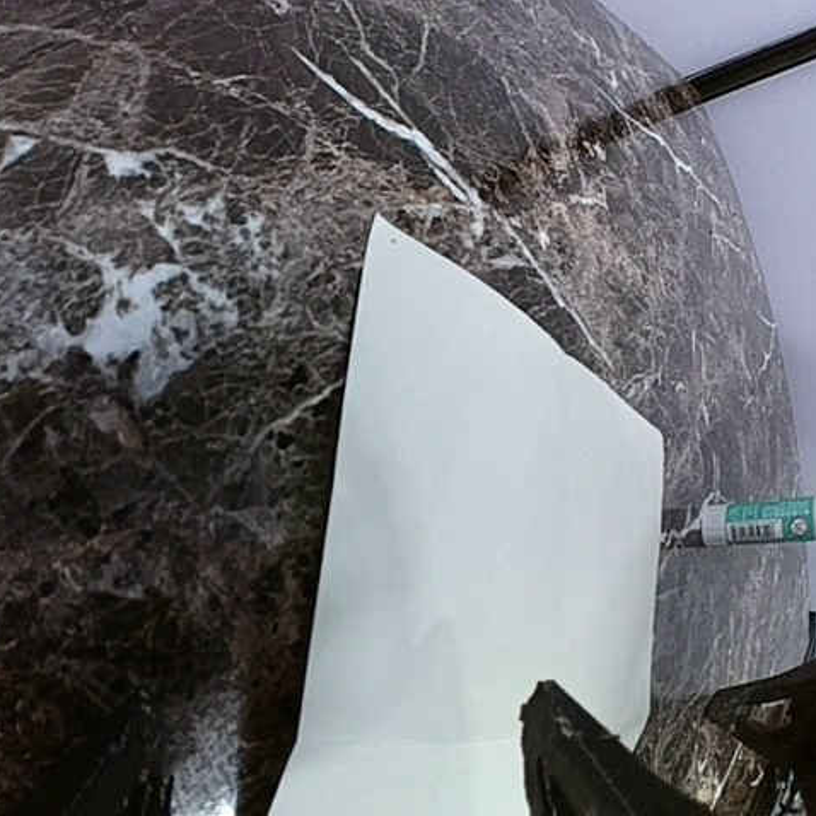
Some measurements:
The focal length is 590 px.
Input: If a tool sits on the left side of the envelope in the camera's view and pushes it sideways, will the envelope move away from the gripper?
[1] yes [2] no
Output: 1
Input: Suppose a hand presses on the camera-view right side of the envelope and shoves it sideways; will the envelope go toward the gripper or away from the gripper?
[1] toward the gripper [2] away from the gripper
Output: 1
